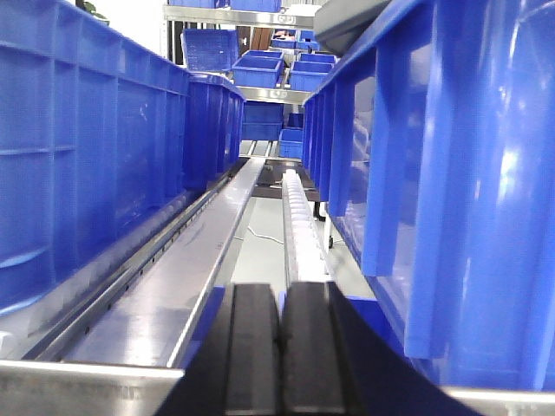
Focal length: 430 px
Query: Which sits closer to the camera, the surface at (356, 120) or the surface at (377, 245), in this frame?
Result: The surface at (377, 245)
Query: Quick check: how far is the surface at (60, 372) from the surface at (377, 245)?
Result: 0.186 meters
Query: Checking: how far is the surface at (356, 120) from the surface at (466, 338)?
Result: 0.241 meters
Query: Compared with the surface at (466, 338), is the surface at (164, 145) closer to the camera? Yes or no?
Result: No
